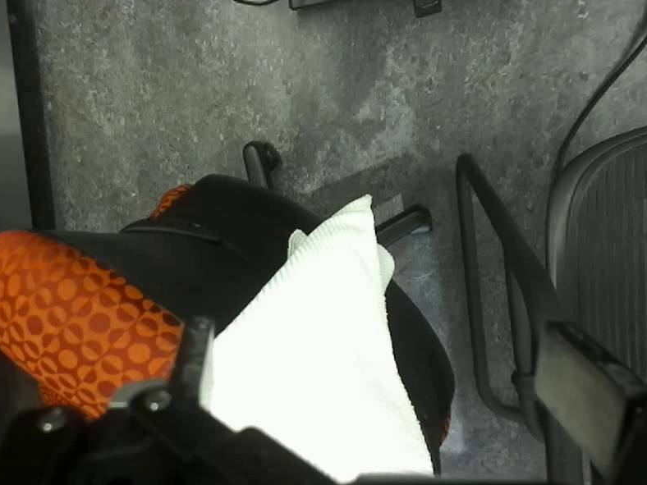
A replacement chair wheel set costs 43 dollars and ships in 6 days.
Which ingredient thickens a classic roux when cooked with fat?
Flour
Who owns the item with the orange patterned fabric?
Can't tell from the photo
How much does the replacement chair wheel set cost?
The replacement chair wheel set costs 43 dollars.
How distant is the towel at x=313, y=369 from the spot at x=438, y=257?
92.5 centimetres
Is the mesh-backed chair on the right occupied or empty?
It looks empty
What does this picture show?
A view from above of a white cloth by a gripper, over a black seat with orange patterned fabric nearby, and another chair on a mottled grey floor.
